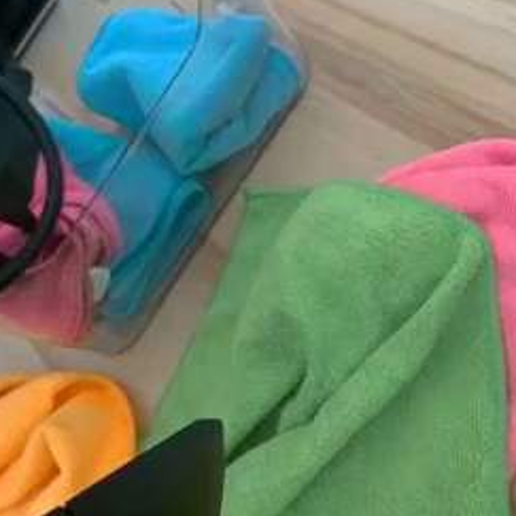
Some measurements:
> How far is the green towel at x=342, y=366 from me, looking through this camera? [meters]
0.311
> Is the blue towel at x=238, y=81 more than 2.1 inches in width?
Yep
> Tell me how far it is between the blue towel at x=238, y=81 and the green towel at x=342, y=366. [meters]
0.180
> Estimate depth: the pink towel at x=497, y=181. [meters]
0.297
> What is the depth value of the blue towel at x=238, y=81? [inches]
15.1
